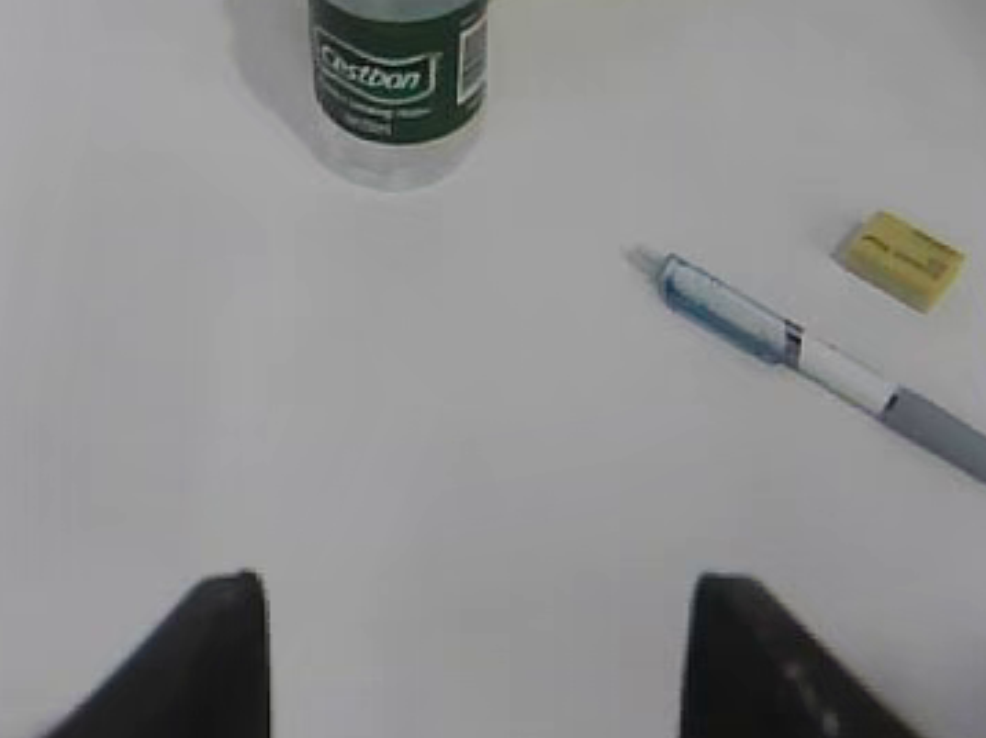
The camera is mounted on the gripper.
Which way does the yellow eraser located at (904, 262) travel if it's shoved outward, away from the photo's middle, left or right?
right
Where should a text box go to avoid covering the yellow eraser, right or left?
left
